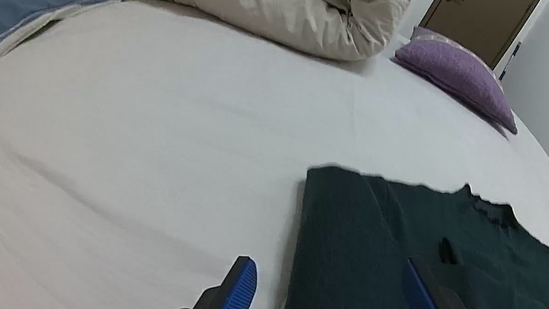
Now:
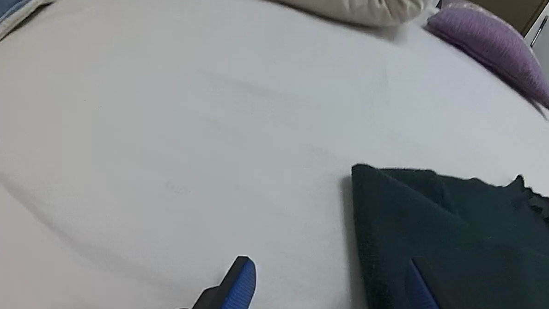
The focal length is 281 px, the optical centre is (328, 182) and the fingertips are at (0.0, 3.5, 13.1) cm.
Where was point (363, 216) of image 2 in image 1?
[317, 215]
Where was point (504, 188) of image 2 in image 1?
[451, 195]
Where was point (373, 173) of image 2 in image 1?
[326, 176]
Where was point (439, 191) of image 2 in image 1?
[386, 194]
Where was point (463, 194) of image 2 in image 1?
[410, 198]
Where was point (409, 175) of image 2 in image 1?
[359, 179]
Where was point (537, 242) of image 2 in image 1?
[483, 240]
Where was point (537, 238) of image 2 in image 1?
[484, 238]
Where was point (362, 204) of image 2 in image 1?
[315, 204]
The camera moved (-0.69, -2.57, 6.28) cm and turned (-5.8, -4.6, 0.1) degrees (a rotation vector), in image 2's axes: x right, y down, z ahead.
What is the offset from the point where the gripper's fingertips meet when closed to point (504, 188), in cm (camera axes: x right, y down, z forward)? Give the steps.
Match in image 1: (451, 195)
Lens distortion: too large to triangulate
Depth by eye ≈ 26.6 cm
Right of the camera ≈ 19.5 cm
Down from the camera ≈ 0.7 cm
Offset = (right, down, depth) - fingertips = (19.5, 0.7, 26.6) - (0.0, 3.5, 13.1) = (19.5, -2.8, 13.5) cm
If I closed now, would that point be between the fingertips? no
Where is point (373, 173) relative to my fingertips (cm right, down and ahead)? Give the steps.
Match in image 1: (326, 176)
Lens distortion: small
With the camera's turn undone = (326, 176) rotated by (5.8, 4.6, -0.1) degrees = (349, 147)
Parallax in y = 147 - 173 = -26 px
Pixels from centre = 147 - 182 = -35 px
Depth = (focal length * move down - pixels from centre * move ahead) / parallax = (281 * (-2.57) - (-35) * 6.28) / (-26) = (-722.17 - (-219.8)) / (-26) = -502.37 / (-26) = 19.3 cm
Right of the camera = (x - centre x) * depth / focal length = (373 - 328) * 19.3 / 281 = 3.1 cm
Down from the camera = (y - centre y) * depth / focal length = (173 - 182) * 19.3 / 281 = -0.6 cm
Offset = (right, down, depth) - fingertips = (3.1, -0.6, 19.3) - (0.0, 3.5, 13.1) = (3.1, -4.1, 6.2) cm
If I closed now, would that point be between the fingertips? no
